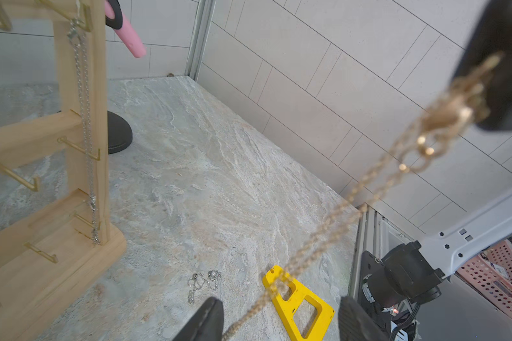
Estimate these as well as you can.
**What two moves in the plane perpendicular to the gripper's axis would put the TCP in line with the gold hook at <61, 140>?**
The sideways and vertical offset from the gripper's axis to the gold hook at <61, 140> is 16.7 cm to the left and 4.0 cm up.

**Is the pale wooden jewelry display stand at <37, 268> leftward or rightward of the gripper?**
Hmm, left.

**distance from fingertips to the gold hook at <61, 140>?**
Around 19.7 cm to the gold hook at <61, 140>.

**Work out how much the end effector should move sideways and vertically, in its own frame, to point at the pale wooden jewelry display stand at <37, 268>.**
Move 25.9 cm to the left and 9.3 cm down.

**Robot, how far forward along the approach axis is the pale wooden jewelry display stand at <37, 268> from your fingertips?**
About 10.3 cm.

